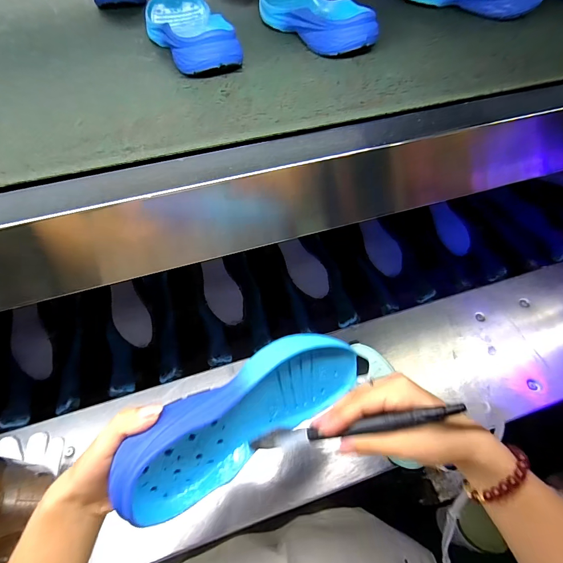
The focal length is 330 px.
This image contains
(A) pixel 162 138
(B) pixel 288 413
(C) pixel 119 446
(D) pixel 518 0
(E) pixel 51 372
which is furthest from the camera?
(E) pixel 51 372

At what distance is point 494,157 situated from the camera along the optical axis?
0.82m

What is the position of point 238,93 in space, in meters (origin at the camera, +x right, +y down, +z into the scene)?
(-0.048, -0.210, 0.358)

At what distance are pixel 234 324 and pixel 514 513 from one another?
0.52 m

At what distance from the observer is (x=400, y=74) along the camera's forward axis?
37.7 centimetres

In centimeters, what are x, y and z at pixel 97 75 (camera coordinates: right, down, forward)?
(-22.4, -25.2, 38.9)

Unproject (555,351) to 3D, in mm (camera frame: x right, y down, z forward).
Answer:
(522, 131, 640)

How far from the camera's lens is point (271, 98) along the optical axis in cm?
34.8

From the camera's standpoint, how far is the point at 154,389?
58.8 centimetres

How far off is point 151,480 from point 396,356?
0.48 metres

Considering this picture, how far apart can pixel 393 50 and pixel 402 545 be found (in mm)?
703

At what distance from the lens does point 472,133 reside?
2.664ft

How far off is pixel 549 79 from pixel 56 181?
523mm

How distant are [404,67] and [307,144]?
20.6 centimetres

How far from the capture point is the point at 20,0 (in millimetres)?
529

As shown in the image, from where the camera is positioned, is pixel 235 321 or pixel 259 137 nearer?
pixel 259 137

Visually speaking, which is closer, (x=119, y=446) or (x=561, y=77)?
(x=119, y=446)

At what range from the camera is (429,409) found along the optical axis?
0.26 m

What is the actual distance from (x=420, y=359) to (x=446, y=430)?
37.9cm

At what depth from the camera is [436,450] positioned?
25.6cm

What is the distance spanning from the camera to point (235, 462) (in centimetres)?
29.7

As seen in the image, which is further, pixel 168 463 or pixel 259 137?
pixel 259 137

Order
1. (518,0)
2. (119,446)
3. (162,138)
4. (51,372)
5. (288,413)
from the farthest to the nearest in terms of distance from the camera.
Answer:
(51,372) > (518,0) > (288,413) > (162,138) > (119,446)
